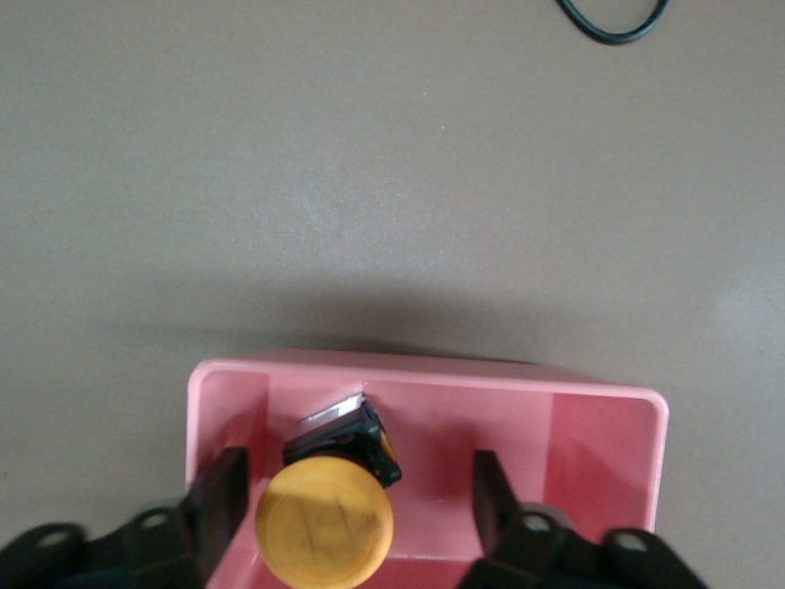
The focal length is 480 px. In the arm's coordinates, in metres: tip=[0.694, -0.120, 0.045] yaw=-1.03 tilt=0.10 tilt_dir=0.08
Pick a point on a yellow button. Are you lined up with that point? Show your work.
Yellow button: at (325, 527)
Where the gripper would land: (364, 469)
Offset right in the picture ~ -0.010 m
Offset up in the picture ~ -0.002 m
Picture right, in the arm's axes = (cos(yaw), sin(yaw)) = (cos(-1.03), sin(-1.03)) = (0.515, -0.857)
Picture up, in the arm's axes = (-sin(yaw), cos(yaw)) = (0.857, 0.515)
Move = offset right * picture right + offset up * picture up = -0.010 * (0.515, -0.857) + (-0.002) * (0.857, 0.515) = (-0.007, 0.008) m
Goal = tip + move = (0.694, -0.120) + (-0.007, 0.008) = (0.687, -0.112) m
Distance to move = sqrt((-0.007)**2 + 0.008**2) = 0.011 m
Lined up (within 0.02 m)? 0.011 < 0.02, so yes
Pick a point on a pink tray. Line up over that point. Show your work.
Pink tray: at (601, 430)
Where the gripper would land: (364, 469)
Offset right in the picture ~ 0.090 m
Offset up in the picture ~ 0.008 m
Picture right, in the arm's axes = (cos(yaw), sin(yaw)) = (cos(-1.03), sin(-1.03)) = (0.515, -0.857)
Picture up, in the arm's axes = (-sin(yaw), cos(yaw)) = (0.857, 0.515)
Move = offset right * picture right + offset up * picture up = 0.090 * (0.515, -0.857) + 0.008 * (0.857, 0.515) = (0.053, -0.073) m
Goal = tip + move = (0.694, -0.120) + (0.053, -0.073) = (0.747, -0.193) m
Distance to move = sqrt(0.053**2 + (-0.073)**2) = 0.090 m
Lined up before the move (within 0.02 m)? 0.090 >= 0.02, so no
